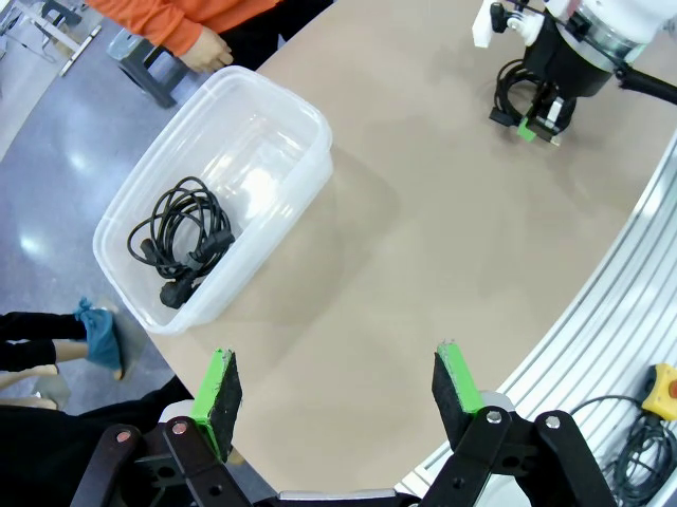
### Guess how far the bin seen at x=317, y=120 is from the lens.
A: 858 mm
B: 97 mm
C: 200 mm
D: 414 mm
D: 414 mm

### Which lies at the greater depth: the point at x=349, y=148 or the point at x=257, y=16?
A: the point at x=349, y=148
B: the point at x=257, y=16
B: the point at x=257, y=16

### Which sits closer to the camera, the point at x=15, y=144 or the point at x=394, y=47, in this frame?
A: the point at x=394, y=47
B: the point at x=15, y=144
A: the point at x=394, y=47

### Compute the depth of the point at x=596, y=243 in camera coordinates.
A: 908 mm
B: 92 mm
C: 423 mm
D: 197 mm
C: 423 mm

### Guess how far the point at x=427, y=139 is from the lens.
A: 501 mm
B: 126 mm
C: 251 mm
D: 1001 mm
A: 501 mm

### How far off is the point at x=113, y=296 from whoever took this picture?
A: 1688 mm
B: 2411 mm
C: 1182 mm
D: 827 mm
A: 1688 mm

